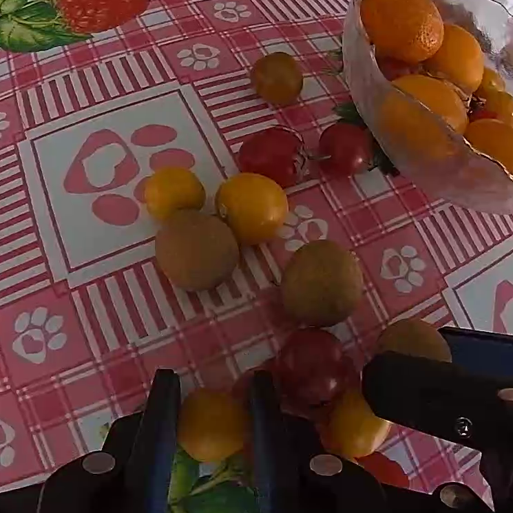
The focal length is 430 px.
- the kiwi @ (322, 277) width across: 25 mm
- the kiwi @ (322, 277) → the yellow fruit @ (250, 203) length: 32 mm
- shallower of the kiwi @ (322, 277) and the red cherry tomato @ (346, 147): the kiwi
